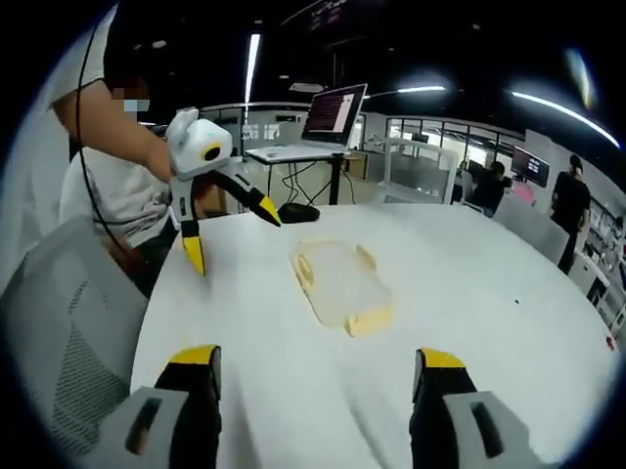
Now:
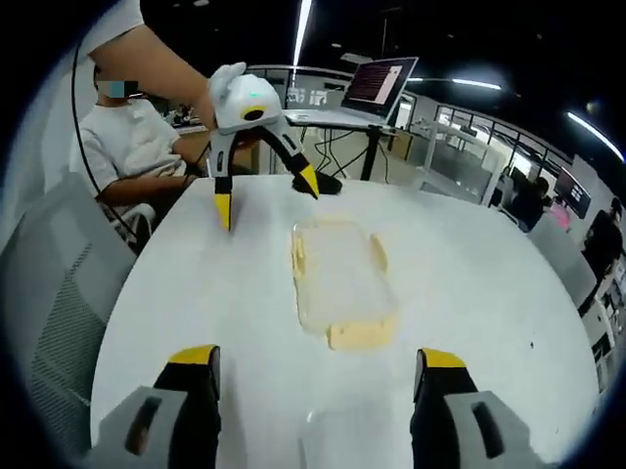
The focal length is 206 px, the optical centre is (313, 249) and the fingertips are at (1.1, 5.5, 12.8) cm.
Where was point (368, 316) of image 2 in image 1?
[372, 307]
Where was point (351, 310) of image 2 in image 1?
[357, 304]
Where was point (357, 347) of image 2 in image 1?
[371, 330]
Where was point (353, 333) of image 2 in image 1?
[365, 320]
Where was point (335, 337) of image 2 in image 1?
[353, 326]
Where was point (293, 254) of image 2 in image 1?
[298, 271]
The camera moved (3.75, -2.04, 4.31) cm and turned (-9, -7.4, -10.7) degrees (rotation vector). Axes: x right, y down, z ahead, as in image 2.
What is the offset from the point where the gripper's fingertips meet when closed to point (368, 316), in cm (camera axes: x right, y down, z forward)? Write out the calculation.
Same point in image 1: (372, 307)
Lens distortion: small
Corrected for the turn = (372, 307) rotated by (9, 7.4, 10.7) degrees = (390, 288)
Shift in y = 288 - 316 = -28 px
Pixels from centre = 288 - 249 = 39 px
Depth = (focal length × move down - pixels from centre × move ahead) / shift = (206 × (-2.04) - 39 × 4.31) / (-28) = (-420.24 - 168.09) / (-28) = -588.33 / (-28) = 21.0 cm
Right of the camera ≈ 5.9 cm
Down from the camera ≈ 7.3 cm
From the fingertips = (right, down, depth) - fingertips = (5.9, 7.3, 21.0) - (1.1, 5.5, 12.8) = (4.8, 1.8, 8.2) cm
Is that point where the fingertips would close? no
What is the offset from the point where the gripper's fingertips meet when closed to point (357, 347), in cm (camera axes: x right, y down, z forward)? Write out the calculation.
Same point in image 1: (371, 330)
Lens distortion: small
Corrected for the turn = (371, 330) rotated by (9, 7.4, 10.7) degrees = (384, 309)
Shift in y = 309 - 347 = -38 px
Pixels from centre = 309 - 249 = 60 px
Depth = (focal length × move down - pixels from centre × move ahead) / shift = (206 × (-2.04) - 60 × 4.31) / (-38) = (-420.24 - 258.6) / (-38) = -678.84 / (-38) = 17.9 cm
Right of the camera ≈ 4.2 cm
Down from the camera ≈ 9.5 cm
From the fingertips = (right, down, depth) - fingertips = (4.2, 9.5, 17.9) - (1.1, 5.5, 12.8) = (3.1, 4.0, 5.1) cm
Is that point where the fingertips would close? no
